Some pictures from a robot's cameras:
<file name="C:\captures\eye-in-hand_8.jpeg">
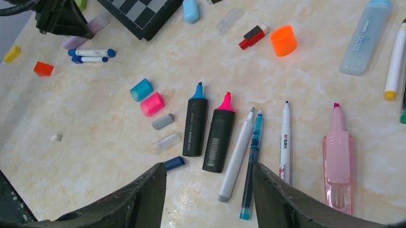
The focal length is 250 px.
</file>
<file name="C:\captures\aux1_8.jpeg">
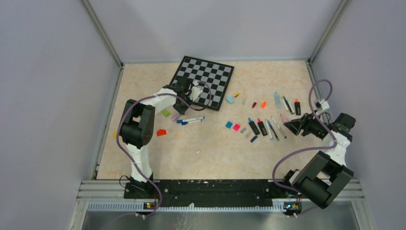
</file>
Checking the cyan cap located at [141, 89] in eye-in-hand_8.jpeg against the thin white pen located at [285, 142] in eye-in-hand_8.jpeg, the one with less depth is the thin white pen.
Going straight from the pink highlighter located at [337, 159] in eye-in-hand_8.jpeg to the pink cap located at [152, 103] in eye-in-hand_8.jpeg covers 250 millimetres.
